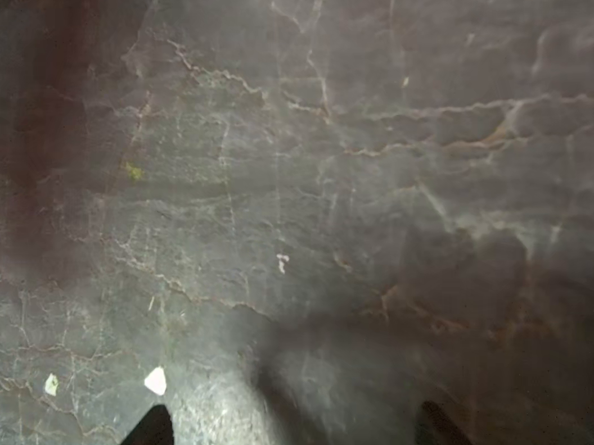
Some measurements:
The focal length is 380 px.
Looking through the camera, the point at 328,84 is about 12.4 centimeters away.
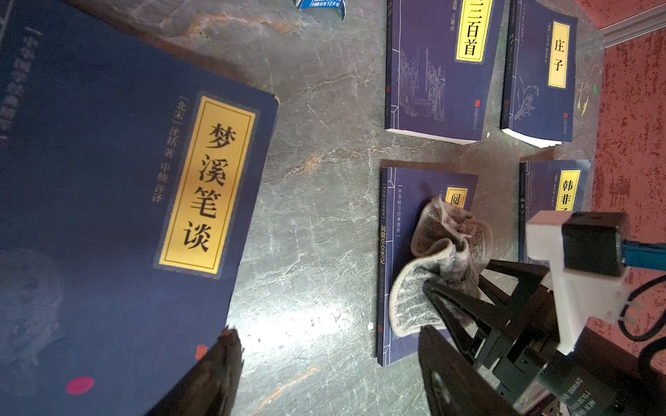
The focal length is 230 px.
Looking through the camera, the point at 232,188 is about 13.8 centimeters away.
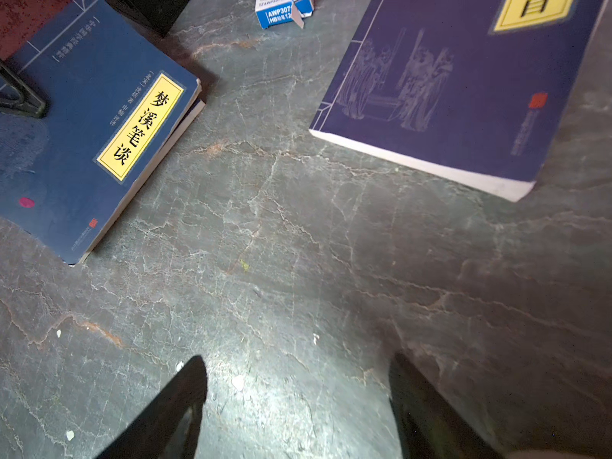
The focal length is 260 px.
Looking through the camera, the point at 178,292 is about 20.0 centimeters away.
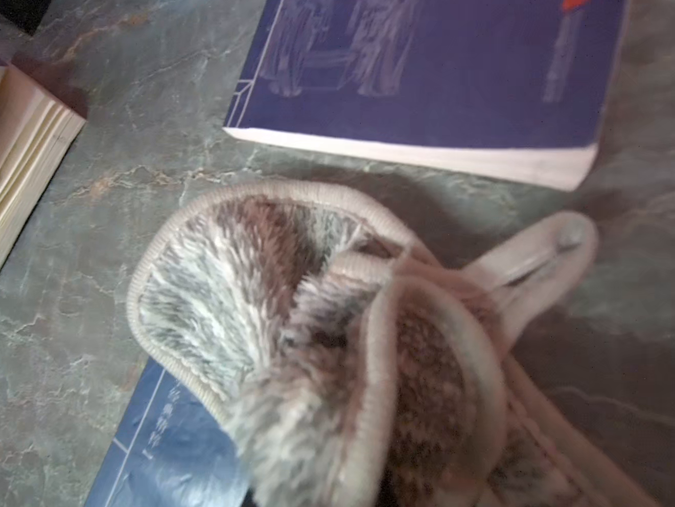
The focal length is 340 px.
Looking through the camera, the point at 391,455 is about 7.4 centimeters away.
